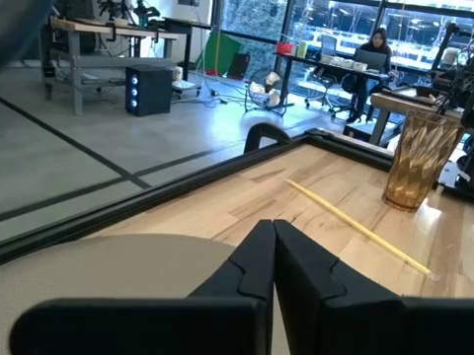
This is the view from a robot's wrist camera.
Lengthwise, the cup @ [433, 133] comes in at around 6 in.
The distance separating the yellow stick @ [307, 192] and the cup @ [433, 133] is roughly 8 in.
The image puts the cup @ [433, 133] at a depth of 19 in.
